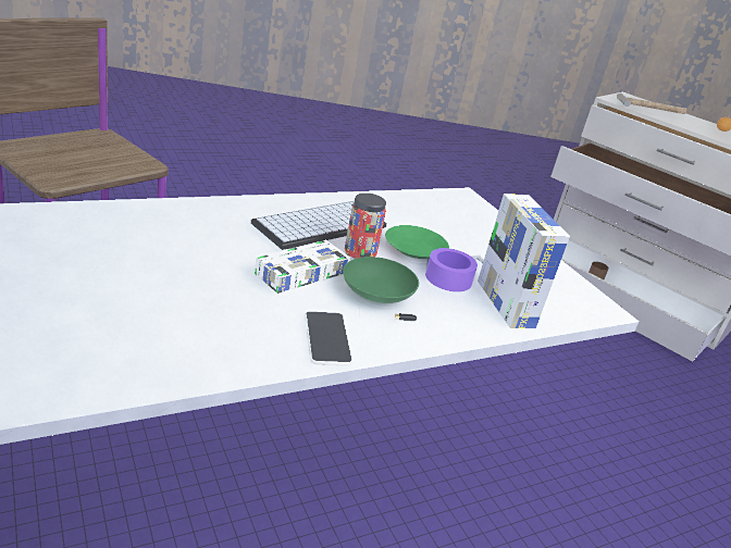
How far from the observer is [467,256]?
148.1cm

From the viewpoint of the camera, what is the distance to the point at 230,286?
1303mm

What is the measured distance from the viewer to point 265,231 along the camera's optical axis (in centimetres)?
149.3

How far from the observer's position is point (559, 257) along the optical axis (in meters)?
1.279

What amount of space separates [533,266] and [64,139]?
1786mm

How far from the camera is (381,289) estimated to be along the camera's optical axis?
4.534 ft

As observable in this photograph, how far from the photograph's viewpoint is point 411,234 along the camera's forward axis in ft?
5.292

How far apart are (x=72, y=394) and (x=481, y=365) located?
166.6cm

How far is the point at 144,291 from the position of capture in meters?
1.239

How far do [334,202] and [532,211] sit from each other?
563mm

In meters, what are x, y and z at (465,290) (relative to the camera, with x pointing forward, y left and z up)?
(1.445, -0.213, -0.036)

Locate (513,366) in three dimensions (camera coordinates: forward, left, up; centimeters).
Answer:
(244.7, -53.8, -33.7)

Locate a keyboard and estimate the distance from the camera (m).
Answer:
[306, 225], 1.541 m

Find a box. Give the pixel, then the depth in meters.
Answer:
(300, 265), 1.338 meters

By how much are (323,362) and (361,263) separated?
328mm

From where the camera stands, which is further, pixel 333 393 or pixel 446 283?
pixel 333 393

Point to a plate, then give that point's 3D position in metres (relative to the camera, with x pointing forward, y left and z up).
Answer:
[414,240], at (1.599, -0.117, 0.078)

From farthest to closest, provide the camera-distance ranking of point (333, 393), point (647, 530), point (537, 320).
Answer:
point (333, 393) → point (647, 530) → point (537, 320)

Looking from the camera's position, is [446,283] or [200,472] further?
[200,472]

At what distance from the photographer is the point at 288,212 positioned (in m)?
1.589

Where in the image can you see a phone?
(327, 338)
